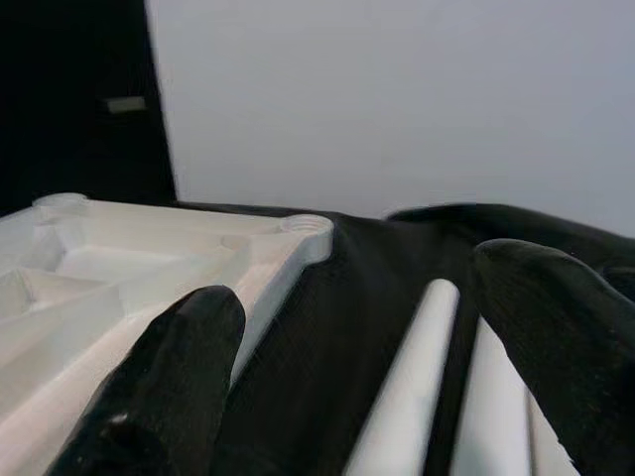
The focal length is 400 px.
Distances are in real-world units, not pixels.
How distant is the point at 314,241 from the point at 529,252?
0.303 m

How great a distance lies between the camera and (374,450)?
174 millimetres

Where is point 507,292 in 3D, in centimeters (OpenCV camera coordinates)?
(3.9, 1.2, 8.4)

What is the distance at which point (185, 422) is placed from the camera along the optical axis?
6.5 cm

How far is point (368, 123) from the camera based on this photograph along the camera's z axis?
558 millimetres

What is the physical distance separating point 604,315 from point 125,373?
7.6cm

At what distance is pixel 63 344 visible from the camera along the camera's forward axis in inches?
9.42

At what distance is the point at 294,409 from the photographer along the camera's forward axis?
0.215m

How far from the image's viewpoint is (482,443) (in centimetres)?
17.6

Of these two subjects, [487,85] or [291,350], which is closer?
[291,350]

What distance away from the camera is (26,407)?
209 mm

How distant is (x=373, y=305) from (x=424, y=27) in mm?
374

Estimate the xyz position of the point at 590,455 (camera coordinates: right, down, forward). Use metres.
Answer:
(0.043, 0.035, 0.064)

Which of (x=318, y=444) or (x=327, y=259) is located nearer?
(x=318, y=444)

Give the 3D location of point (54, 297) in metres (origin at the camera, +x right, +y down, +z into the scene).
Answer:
(-0.190, 0.044, 0.282)

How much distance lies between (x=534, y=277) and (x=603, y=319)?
0.049 ft

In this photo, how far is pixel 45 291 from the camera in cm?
28.9

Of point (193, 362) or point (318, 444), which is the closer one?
point (193, 362)

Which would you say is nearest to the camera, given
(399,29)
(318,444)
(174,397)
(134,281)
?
(174,397)

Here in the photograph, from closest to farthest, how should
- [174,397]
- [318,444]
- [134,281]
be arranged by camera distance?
[174,397], [318,444], [134,281]

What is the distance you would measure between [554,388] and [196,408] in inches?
2.49

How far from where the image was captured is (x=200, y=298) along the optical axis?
0.285ft

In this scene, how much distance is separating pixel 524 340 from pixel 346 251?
0.325 meters
